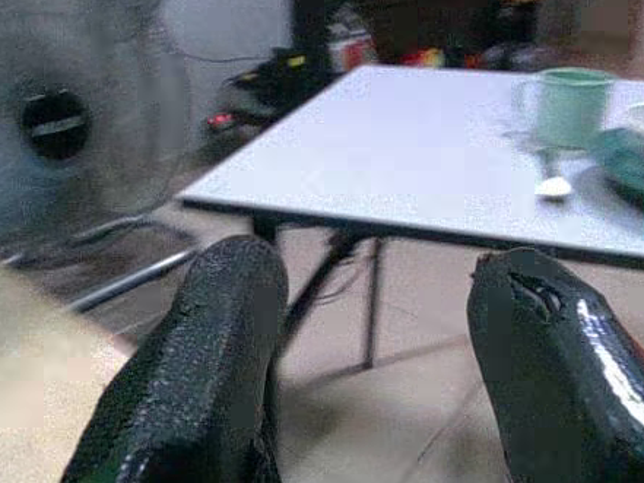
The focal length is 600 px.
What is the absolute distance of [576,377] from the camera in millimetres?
65

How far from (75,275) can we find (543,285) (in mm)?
958

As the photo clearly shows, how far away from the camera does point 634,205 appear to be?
0.522m

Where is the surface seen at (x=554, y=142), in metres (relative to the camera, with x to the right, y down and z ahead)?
(0.259, -0.111, 0.658)

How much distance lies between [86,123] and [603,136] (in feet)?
2.163

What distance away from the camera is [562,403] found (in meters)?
0.067

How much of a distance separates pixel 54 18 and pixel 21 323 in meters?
0.557

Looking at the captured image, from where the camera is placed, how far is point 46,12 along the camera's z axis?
789mm

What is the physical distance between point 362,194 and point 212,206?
0.142 m

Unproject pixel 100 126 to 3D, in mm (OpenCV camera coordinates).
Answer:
(-315, -164, 847)

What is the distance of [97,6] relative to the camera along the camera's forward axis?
83.4 centimetres

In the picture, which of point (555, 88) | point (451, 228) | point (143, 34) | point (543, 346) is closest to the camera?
point (543, 346)

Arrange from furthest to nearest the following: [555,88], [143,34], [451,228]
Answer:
[143,34]
[555,88]
[451,228]

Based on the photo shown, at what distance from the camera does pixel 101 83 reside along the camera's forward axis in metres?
0.846

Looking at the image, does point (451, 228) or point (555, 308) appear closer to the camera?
point (555, 308)

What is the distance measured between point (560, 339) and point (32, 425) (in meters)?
0.312

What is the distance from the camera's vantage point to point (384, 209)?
0.533m

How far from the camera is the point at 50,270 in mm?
947

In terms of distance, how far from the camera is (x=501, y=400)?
0.272 feet

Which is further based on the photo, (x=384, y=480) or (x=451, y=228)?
(x=384, y=480)

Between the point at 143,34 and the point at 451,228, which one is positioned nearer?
the point at 451,228

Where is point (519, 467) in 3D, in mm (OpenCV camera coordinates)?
(25, 29, 77)
